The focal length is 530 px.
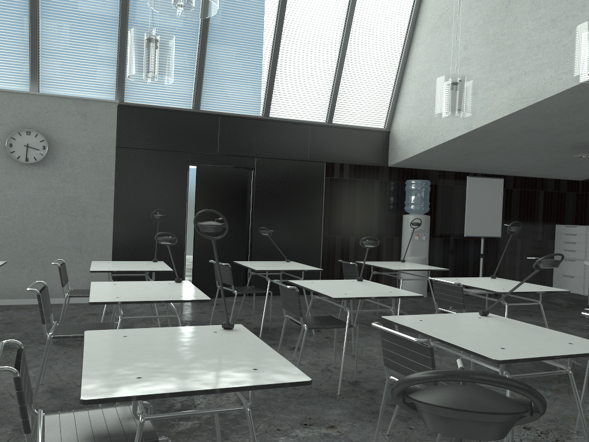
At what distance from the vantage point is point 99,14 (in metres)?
6.55

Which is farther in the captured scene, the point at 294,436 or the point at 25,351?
the point at 25,351

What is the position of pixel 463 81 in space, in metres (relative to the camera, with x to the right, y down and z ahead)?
(1.65, -1.37, 5.24)

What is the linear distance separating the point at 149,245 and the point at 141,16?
2.91 metres

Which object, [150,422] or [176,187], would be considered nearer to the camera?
[150,422]

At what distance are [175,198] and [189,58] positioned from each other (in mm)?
1842

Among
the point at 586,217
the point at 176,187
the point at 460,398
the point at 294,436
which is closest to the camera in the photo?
the point at 460,398

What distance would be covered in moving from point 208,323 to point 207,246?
1708mm

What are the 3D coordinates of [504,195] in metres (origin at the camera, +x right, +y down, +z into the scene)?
(3.59, -0.44, 9.13)

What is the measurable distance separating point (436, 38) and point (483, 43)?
103 centimetres

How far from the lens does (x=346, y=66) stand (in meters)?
7.74

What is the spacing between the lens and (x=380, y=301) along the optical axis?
24.9 feet

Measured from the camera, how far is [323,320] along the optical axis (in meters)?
3.97

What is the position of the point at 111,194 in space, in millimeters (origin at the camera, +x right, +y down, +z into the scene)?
(-2288, -332, 6703)

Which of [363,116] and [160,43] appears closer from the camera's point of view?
[160,43]

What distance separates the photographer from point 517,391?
50cm

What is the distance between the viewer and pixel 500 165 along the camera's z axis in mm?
8409

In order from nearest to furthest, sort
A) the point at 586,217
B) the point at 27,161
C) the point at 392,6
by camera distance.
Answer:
1. the point at 27,161
2. the point at 392,6
3. the point at 586,217

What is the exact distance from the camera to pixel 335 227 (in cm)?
802

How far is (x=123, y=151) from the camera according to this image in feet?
22.8

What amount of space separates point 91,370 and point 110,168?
17.5 ft

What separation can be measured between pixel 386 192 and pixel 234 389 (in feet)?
22.8

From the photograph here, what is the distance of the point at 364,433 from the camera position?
296 centimetres
